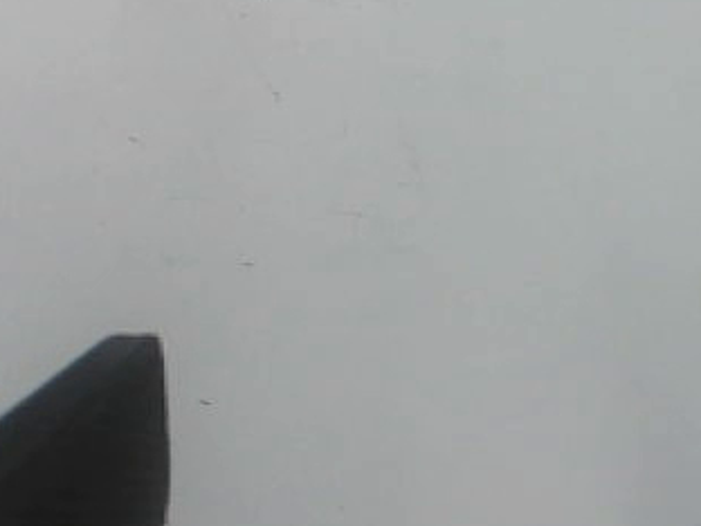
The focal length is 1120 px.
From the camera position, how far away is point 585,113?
439 millimetres

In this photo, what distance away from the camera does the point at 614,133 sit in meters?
0.43

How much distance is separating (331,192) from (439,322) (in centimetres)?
7.2

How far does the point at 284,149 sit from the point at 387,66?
2.29 inches

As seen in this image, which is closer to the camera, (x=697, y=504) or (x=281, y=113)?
(x=697, y=504)

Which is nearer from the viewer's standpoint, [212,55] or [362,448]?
[362,448]

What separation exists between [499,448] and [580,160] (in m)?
0.12

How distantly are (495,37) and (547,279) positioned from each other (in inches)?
4.83

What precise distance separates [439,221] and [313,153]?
0.06 metres

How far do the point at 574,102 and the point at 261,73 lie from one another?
0.13m

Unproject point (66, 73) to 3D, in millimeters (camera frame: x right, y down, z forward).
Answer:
(-120, -82, 492)

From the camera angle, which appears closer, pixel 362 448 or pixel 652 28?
pixel 362 448

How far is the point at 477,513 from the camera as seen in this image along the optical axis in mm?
361

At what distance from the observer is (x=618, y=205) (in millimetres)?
413

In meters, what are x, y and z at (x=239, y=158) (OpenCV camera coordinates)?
(-0.044, -0.042, 0.452)

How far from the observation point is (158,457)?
12.4 centimetres

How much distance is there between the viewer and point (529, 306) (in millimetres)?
396

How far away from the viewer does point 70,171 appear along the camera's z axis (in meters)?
0.46

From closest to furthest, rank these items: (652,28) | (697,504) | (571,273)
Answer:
1. (697,504)
2. (571,273)
3. (652,28)

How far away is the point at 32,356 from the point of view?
0.42 metres

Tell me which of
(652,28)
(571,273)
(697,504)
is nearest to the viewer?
(697,504)

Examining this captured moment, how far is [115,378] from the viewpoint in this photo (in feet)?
0.35

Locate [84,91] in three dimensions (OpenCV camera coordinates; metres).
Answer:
(-0.111, -0.073, 0.484)
